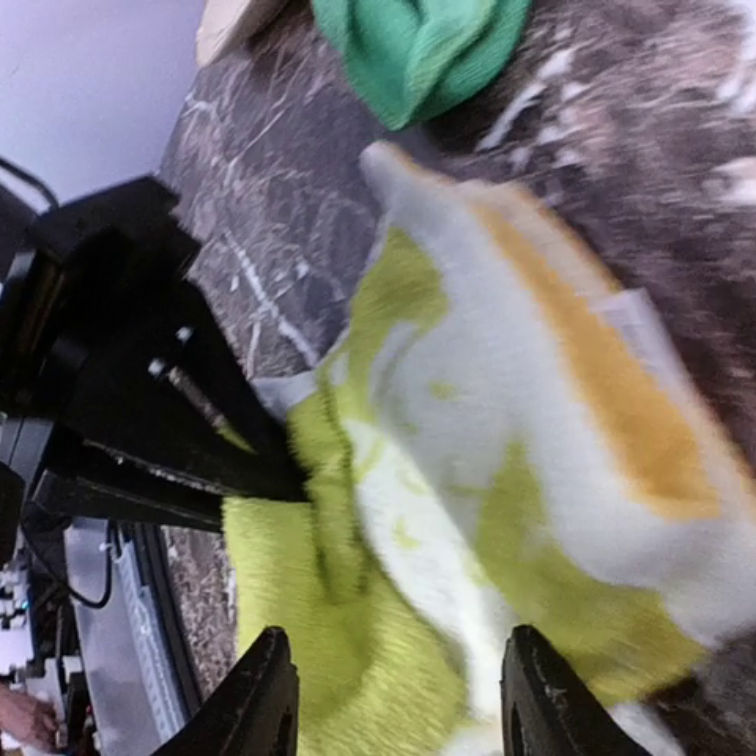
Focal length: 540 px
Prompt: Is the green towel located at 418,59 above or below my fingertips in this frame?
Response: Above

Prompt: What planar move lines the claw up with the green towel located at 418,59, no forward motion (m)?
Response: Right: 0.005 metres and up: 0.110 metres

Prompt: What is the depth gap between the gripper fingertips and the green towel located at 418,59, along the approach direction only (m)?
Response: 0.093 metres

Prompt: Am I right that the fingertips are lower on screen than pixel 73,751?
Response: No

